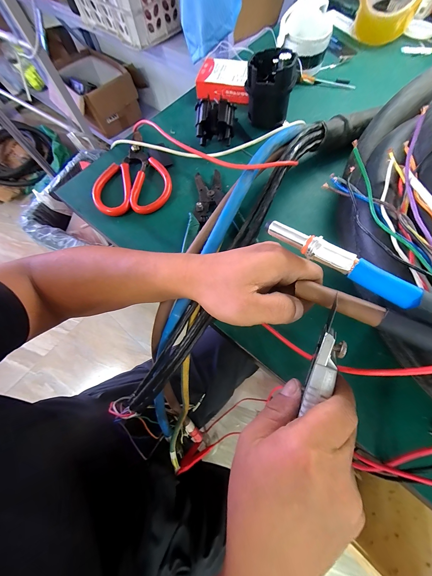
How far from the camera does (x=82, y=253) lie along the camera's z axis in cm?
24.5

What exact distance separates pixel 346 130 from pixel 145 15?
0.761 m

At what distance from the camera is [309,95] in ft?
1.307

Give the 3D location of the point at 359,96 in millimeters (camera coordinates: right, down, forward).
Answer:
(261, -349, 394)

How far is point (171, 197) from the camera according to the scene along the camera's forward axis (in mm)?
323

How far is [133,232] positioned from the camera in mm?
307

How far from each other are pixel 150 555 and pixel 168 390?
0.758 feet

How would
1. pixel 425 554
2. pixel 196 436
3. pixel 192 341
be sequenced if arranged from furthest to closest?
pixel 425 554 → pixel 196 436 → pixel 192 341

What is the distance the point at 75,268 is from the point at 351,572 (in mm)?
1316

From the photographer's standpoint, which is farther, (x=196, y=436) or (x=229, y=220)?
(x=196, y=436)

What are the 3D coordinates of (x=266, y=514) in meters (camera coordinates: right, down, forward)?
(0.030, 0.133, 0.127)

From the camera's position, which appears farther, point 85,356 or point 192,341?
point 85,356

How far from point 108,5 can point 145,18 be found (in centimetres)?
13.8

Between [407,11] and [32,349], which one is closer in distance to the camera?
[407,11]

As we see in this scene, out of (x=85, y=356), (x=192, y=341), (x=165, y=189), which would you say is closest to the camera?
(x=192, y=341)

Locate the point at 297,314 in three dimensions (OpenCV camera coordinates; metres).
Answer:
(0.063, 0.020, 0.168)

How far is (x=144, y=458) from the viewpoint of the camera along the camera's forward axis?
1.181 feet

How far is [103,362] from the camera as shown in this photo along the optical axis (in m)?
1.087

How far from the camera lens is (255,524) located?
12.9cm

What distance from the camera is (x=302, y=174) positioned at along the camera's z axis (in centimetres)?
33.0

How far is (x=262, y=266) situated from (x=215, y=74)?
432mm

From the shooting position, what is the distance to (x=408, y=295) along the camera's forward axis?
0.140 m

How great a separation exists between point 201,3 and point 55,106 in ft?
6.750
